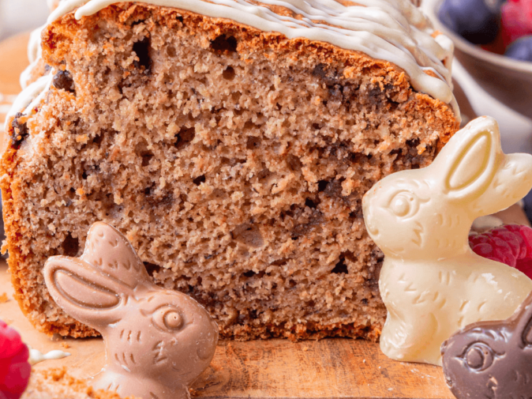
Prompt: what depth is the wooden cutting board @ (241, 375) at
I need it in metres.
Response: 0.272 metres

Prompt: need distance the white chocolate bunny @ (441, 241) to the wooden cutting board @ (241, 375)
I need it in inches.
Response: 1.8 inches

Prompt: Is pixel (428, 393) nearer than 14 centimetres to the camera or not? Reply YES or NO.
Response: NO

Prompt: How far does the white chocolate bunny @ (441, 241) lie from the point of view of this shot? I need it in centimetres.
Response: 26.3 centimetres

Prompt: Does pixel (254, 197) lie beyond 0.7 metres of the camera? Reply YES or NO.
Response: NO

